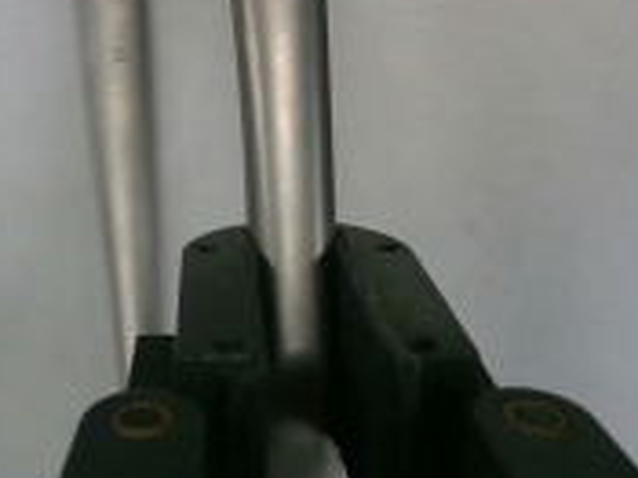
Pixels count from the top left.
What's the depth to the surface at x=136, y=114 (mm)? Format: JSON -> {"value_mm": 144}
Depth of the surface at x=82, y=253 from the viewer (mm)? Format: JSON -> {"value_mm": 140}
What's the depth to the surface at x=344, y=421 (mm)? Format: JSON -> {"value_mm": 91}
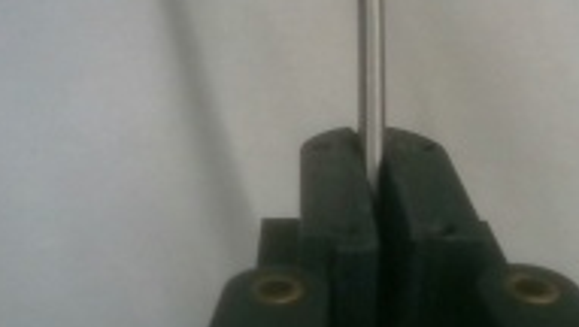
What's the depth to the surface at x=389, y=146 (mm)? Format: JSON -> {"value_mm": 97}
Depth of the surface at x=177, y=77 from the viewer (mm)? Format: JSON -> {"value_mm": 149}
What's the depth to the surface at x=162, y=110 (mm)? Format: JSON -> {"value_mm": 146}
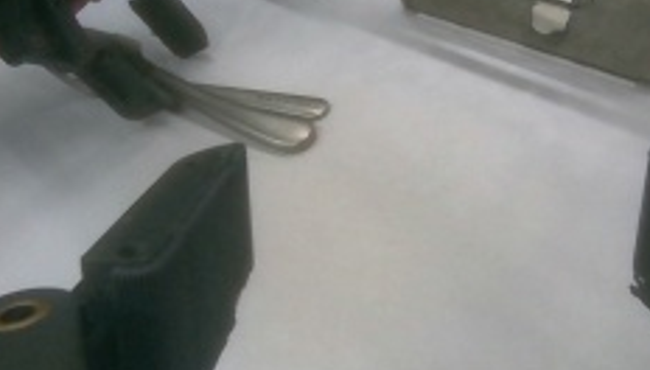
What's the depth to the surface at x=626, y=12 (mm)? Format: JSON -> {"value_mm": 214}
Depth of the surface at x=194, y=203 from the viewer (mm)? Format: JSON -> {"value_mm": 80}
What's the depth to the surface at x=466, y=149 (mm)? Format: JSON -> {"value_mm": 244}
